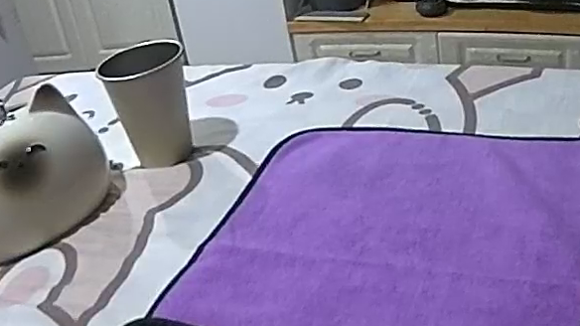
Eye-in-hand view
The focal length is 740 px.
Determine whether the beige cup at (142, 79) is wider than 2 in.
yes

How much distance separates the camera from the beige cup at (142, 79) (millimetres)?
624 mm

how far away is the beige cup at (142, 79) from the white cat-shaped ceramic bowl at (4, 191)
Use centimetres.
15.7 cm

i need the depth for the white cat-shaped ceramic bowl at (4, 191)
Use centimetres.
57.5 cm

